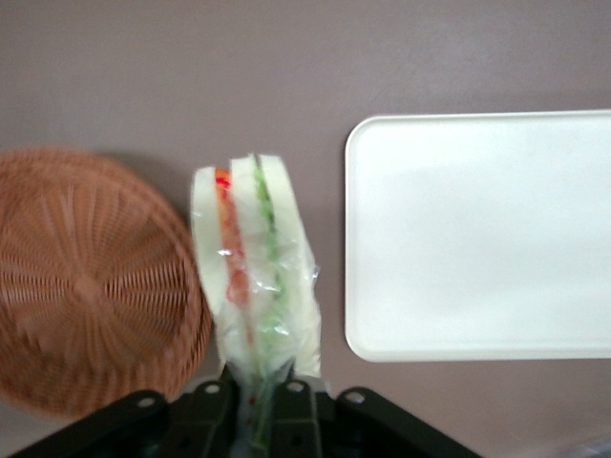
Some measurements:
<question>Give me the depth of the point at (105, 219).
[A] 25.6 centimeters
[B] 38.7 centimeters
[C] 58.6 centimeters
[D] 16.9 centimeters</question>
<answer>[B]</answer>
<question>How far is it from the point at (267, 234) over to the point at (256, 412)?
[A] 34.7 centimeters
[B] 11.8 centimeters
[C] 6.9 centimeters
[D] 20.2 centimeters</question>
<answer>[C]</answer>
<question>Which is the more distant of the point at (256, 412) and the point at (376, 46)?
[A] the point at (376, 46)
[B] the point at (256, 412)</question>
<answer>[A]</answer>
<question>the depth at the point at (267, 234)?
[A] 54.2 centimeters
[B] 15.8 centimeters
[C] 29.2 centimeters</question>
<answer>[B]</answer>
